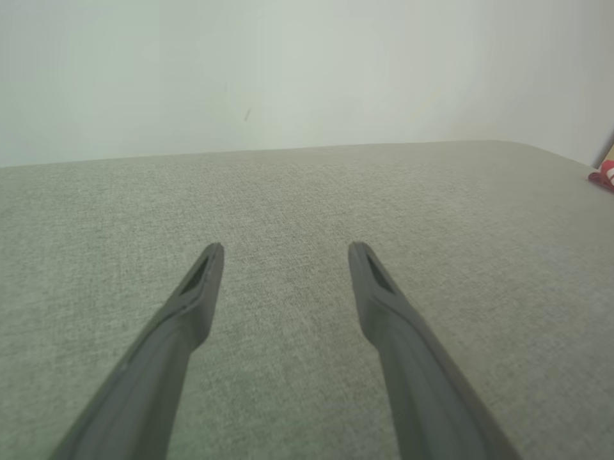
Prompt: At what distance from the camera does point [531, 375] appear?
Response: About 4.9 in from the camera.

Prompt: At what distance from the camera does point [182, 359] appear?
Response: About 2.8 in from the camera.

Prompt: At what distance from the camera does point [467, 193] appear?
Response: About 10.5 in from the camera.

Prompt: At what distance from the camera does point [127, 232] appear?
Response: About 6.0 in from the camera.

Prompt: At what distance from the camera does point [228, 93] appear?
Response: About 17.5 in from the camera.

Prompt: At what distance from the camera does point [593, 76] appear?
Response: About 34.2 in from the camera.

